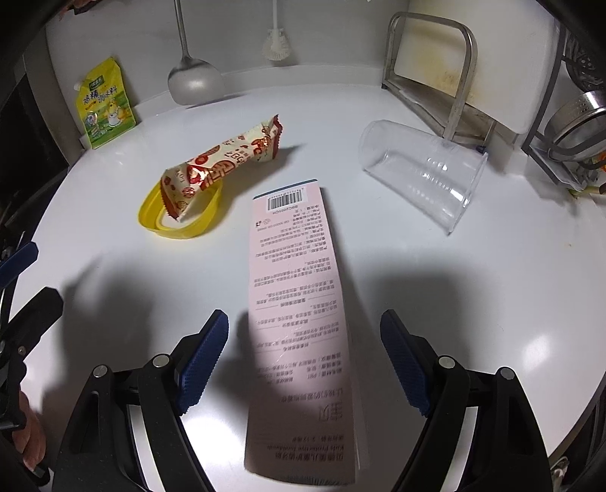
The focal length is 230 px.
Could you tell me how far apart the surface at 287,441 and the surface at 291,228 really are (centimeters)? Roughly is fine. It comes to 12 cm.
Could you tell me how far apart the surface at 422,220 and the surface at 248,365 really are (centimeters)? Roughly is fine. It comes to 16 cm.
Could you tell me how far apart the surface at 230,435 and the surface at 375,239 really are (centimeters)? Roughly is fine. It comes to 15 cm.
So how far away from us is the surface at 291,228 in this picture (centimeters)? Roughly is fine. 15 cm or so.
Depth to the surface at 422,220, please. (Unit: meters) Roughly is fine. The camera is 0.17 m from the surface at 422,220.
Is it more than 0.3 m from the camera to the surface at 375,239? No
